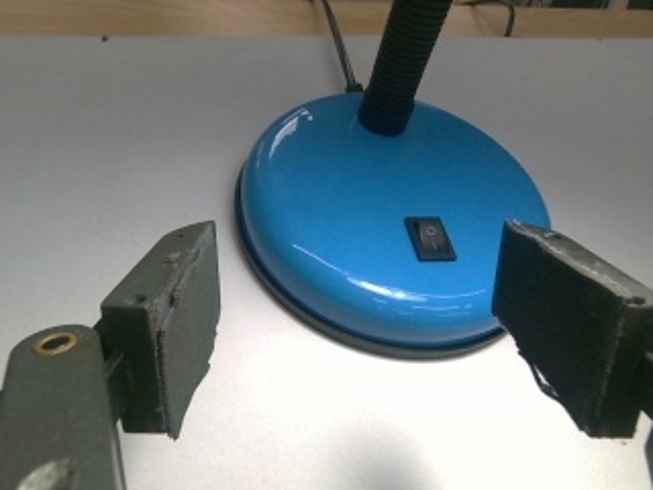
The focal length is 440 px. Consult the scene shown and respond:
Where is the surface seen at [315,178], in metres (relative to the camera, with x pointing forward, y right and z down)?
(0.182, -0.005, -0.027)

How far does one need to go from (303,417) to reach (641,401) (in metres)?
0.099

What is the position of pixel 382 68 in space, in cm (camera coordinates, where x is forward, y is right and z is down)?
(19.0, 2.4, -7.6)

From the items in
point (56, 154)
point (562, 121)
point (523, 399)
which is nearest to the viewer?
point (523, 399)

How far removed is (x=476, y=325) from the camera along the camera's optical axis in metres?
0.161

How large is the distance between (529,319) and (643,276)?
16.8 centimetres

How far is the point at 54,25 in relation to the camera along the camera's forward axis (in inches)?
11.61

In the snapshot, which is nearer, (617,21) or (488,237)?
(488,237)

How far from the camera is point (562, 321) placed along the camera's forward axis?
0.081m

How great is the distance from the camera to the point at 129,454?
0.129m

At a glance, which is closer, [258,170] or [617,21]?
[258,170]

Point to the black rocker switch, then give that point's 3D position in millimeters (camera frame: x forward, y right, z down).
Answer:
(429, 237), at (169, 39, -3)

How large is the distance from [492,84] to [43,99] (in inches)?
10.95

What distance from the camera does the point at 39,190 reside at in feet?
0.598

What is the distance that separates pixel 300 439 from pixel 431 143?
14.2 cm

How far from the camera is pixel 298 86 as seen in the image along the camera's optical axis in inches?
10.42

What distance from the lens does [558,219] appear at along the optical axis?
23.0cm

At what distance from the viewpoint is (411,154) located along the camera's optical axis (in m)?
0.202
